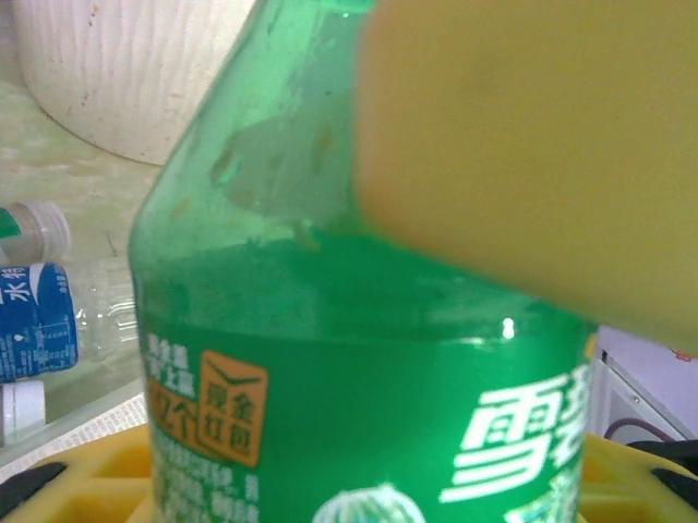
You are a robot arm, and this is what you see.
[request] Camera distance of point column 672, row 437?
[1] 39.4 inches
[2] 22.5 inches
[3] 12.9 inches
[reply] [2] 22.5 inches
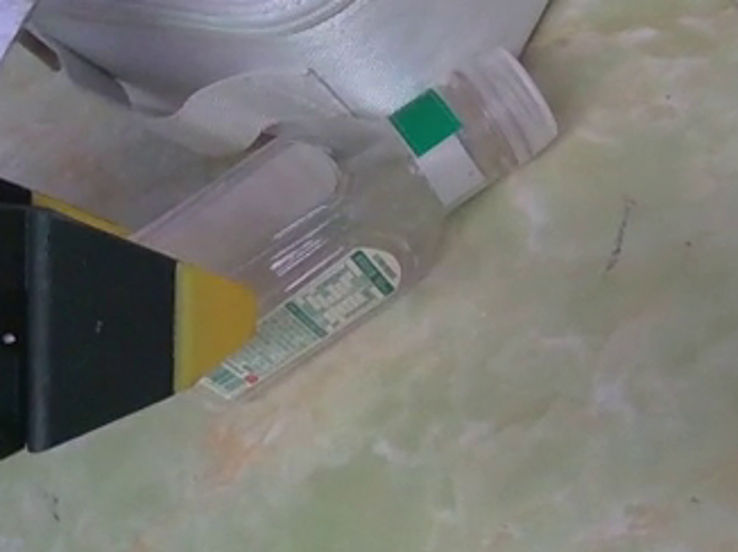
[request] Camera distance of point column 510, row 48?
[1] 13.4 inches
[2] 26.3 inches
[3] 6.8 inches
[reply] [1] 13.4 inches
